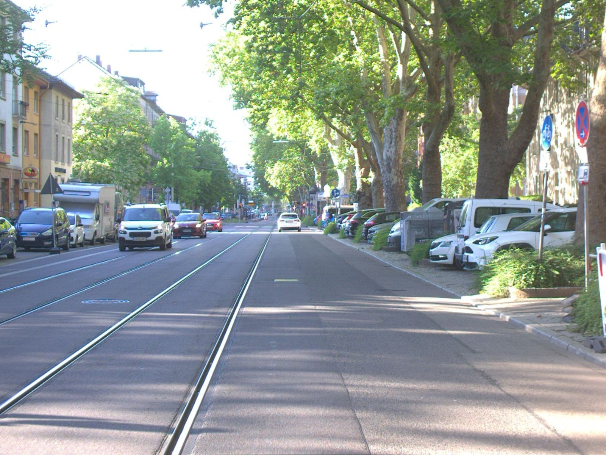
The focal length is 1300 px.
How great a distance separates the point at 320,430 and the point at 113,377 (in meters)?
3.34

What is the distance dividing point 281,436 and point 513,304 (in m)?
13.3

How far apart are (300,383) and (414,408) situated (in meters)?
1.56

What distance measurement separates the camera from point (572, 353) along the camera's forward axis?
1467cm

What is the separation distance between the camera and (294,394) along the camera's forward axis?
35.1 ft

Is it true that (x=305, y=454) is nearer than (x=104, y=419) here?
Yes

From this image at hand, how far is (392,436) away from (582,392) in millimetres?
3081

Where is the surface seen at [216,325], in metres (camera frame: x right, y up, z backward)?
(-1.15, -1.29, -17.30)

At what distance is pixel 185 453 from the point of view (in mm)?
8337

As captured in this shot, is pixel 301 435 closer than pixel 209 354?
Yes

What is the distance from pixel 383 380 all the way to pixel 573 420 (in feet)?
8.14

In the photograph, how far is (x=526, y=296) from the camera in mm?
21822

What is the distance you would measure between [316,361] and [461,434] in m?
4.21

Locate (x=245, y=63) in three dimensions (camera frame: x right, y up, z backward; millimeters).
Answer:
(-3397, 9553, -76354)

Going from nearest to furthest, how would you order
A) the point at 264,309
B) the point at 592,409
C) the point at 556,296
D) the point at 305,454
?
1. the point at 305,454
2. the point at 592,409
3. the point at 264,309
4. the point at 556,296

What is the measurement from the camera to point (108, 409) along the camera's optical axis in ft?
32.8

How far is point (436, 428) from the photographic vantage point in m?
9.17

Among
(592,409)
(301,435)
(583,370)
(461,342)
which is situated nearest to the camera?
(301,435)

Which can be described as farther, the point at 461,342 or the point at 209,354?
the point at 461,342

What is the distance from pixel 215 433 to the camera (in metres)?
8.81

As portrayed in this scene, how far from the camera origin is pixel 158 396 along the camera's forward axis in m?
10.6

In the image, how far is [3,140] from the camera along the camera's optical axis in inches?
2859

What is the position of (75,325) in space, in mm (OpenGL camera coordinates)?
(-2970, -1272, -16969)
